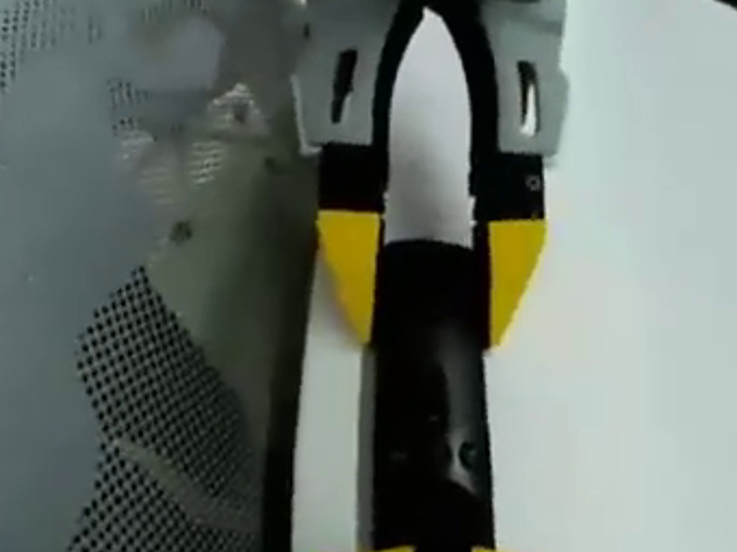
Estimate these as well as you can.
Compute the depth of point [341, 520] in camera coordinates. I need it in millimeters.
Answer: 137
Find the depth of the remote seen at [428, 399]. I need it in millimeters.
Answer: 139
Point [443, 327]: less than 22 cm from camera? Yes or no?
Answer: Yes
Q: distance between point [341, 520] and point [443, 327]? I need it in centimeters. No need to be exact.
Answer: 7
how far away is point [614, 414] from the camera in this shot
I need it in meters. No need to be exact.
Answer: 0.15
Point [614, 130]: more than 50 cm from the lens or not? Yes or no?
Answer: No
